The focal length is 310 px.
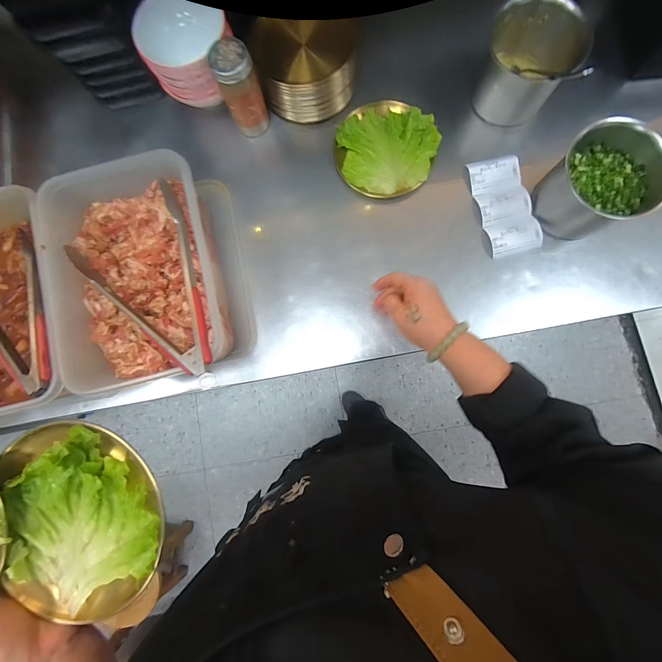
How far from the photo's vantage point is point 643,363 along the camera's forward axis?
122.0 cm

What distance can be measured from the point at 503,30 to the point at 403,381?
1.040 meters

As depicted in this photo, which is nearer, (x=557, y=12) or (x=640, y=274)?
(x=557, y=12)

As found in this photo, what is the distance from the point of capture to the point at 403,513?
0.195m

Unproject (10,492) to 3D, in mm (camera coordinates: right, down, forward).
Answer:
(-279, 140, 268)

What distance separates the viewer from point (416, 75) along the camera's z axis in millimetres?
537

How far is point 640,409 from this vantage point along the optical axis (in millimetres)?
1203

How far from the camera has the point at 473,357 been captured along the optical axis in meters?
0.315

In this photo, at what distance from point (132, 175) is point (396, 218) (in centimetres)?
40.3

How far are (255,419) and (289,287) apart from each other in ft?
3.024

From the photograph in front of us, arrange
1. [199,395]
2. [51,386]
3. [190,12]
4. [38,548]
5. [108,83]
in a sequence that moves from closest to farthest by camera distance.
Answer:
[38,548]
[51,386]
[190,12]
[108,83]
[199,395]

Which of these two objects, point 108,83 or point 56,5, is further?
point 108,83

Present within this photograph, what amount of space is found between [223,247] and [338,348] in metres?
0.250

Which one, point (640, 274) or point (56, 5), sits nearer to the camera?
point (56, 5)

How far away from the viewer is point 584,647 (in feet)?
0.402

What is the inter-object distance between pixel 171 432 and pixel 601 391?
1.747 metres

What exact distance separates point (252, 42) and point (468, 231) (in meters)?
0.451

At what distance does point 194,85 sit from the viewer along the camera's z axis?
0.473 meters

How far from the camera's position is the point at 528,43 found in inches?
18.52

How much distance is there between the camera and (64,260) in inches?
16.54

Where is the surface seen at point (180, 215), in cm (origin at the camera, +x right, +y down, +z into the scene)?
(-20.6, -15.9, 42.2)

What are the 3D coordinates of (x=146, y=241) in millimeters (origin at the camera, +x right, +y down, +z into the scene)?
(-266, -129, 443)

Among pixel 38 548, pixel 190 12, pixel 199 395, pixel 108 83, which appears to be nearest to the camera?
pixel 38 548
